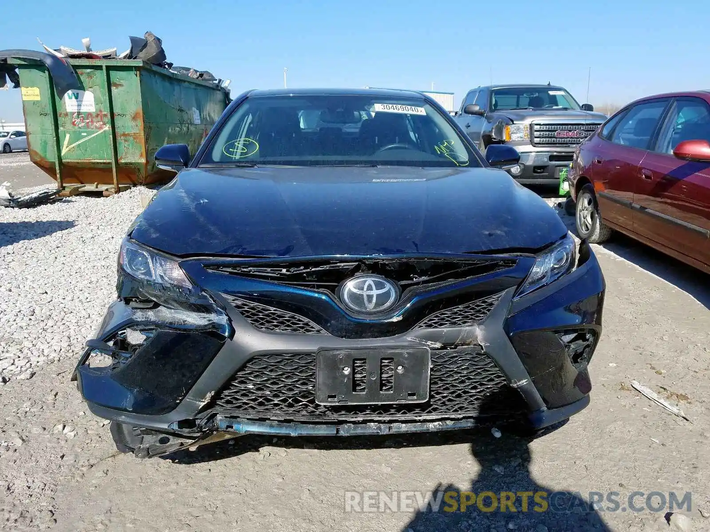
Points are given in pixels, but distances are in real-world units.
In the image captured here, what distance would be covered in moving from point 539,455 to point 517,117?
7.17 metres

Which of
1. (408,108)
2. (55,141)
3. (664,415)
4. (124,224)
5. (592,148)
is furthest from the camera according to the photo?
(55,141)

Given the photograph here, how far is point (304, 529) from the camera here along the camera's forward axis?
2.01 meters

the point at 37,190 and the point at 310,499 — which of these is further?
the point at 37,190

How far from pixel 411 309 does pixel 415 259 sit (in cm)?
17

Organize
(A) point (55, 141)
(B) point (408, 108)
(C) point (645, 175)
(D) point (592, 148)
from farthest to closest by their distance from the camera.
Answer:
(A) point (55, 141)
(D) point (592, 148)
(C) point (645, 175)
(B) point (408, 108)

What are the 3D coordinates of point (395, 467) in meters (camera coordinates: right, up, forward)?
(0.17, -0.83, 2.36)

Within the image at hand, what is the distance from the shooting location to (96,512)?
2.07 meters

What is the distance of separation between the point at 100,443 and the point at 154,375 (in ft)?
2.74

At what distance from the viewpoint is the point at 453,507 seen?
2.12 metres

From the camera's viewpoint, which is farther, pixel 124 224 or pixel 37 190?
pixel 37 190

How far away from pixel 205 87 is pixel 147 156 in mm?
3681

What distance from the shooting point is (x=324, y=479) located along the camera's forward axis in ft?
7.46

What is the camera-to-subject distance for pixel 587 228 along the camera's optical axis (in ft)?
20.7

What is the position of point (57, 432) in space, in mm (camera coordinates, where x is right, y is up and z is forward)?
(-1338, -748, 2588)

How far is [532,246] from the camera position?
2.08 meters

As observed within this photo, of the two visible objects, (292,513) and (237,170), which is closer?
(292,513)

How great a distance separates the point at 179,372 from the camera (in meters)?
1.90

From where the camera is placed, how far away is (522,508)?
2117 millimetres

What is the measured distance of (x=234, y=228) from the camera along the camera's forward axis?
2.08 m

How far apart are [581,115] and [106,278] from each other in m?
7.17

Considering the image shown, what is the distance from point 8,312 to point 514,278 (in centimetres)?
362

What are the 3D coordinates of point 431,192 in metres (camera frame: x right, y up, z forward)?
(0.34, 0.32, 2.50)
